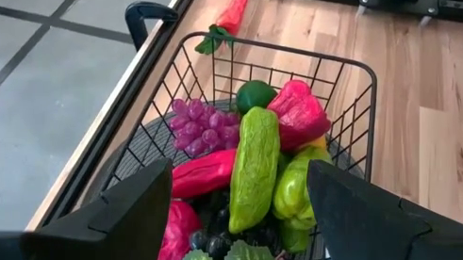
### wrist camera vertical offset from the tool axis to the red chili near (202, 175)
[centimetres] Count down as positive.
+11.3

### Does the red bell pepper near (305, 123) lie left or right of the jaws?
right

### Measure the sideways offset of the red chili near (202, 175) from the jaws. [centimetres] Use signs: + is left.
+2.8

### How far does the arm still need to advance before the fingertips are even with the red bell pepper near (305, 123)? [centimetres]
20.5

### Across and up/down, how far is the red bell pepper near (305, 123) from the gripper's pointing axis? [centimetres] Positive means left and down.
-8.1, +5.8

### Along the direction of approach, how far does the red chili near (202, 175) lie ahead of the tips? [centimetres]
19.2

